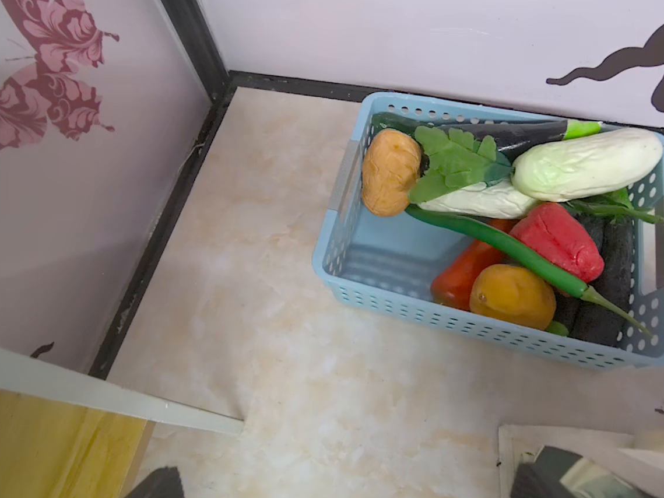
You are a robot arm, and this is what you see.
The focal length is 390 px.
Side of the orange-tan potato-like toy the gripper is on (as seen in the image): left
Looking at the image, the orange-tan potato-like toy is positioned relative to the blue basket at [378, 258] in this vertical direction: up.
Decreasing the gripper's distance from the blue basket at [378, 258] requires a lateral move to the right.
